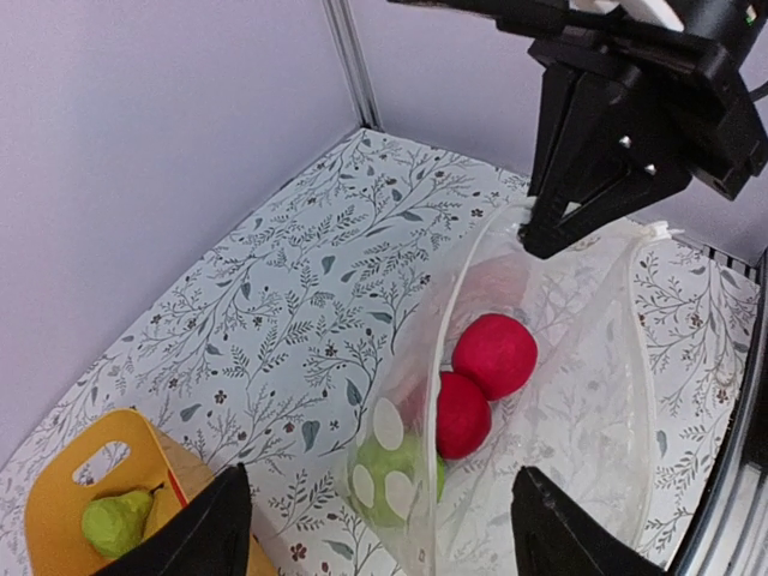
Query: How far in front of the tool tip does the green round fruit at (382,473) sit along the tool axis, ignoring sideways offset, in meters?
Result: about 0.088 m
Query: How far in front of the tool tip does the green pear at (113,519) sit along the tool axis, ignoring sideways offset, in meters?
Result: about 0.109 m
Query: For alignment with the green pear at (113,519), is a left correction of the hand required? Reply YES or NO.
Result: YES
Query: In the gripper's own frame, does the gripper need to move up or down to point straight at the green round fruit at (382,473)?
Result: down
